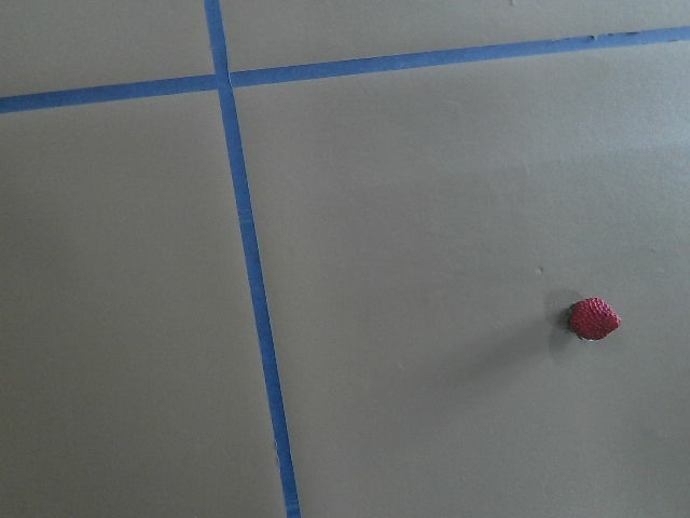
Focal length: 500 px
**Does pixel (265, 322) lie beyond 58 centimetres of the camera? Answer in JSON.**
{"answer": false}

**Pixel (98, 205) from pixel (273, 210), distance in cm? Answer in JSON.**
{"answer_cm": 11.1}

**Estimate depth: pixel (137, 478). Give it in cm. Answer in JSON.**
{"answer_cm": 33.7}

